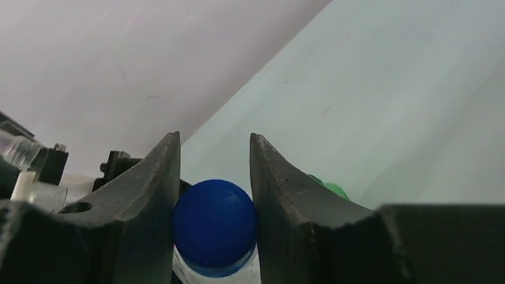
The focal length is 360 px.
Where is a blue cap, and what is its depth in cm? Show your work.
Location: (215, 212)
Edges: (214, 180), (214, 277)
Apparent span = 277 − 180 = 97 px
Real span ≈ 3.0 cm
Distance from the camera = focal length × real span ÷ apparent span = 360 × 3.0 ÷ 97 = 11.1 cm
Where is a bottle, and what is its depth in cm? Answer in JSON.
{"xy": [215, 264], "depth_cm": 11.0}
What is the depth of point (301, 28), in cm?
95.6
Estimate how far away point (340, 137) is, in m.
0.620
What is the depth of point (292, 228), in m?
0.064
